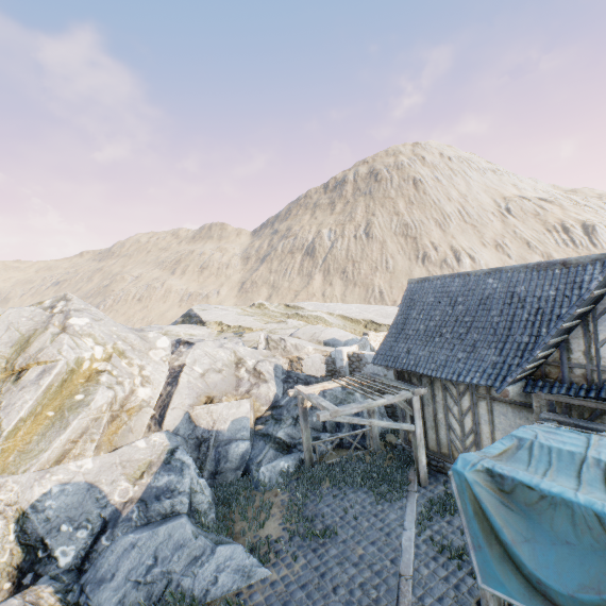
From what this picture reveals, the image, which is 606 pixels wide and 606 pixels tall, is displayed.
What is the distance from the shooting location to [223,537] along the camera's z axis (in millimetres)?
8962

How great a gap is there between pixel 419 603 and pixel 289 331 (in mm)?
20142

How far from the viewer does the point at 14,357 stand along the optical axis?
12.7 metres

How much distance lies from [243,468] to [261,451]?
33.6 inches

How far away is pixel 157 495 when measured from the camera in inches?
387

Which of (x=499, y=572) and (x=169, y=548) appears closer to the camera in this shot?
(x=499, y=572)

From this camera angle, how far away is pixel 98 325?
577 inches

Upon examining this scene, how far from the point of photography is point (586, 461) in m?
5.34

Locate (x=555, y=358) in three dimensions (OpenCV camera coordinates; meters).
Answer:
(5.82, 1.29, 7.67)

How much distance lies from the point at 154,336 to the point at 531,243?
68981 mm

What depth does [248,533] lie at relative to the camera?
9344 millimetres

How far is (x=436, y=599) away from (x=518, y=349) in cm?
601

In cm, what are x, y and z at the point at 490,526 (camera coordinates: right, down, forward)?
(296, 353, 526)

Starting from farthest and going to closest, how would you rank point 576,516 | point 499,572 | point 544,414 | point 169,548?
point 169,548 > point 544,414 > point 499,572 > point 576,516

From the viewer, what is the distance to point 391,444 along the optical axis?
12.9m

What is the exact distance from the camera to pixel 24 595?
744 centimetres

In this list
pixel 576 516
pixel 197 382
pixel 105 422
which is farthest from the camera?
pixel 197 382

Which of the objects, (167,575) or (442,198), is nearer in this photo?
(167,575)

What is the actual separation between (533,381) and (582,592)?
480cm

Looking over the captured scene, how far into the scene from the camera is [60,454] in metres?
10.6

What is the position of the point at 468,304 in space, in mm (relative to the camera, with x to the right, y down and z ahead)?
(5473, 59, 11084)

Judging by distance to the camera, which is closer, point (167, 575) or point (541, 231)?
point (167, 575)

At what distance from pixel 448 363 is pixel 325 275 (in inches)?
2415
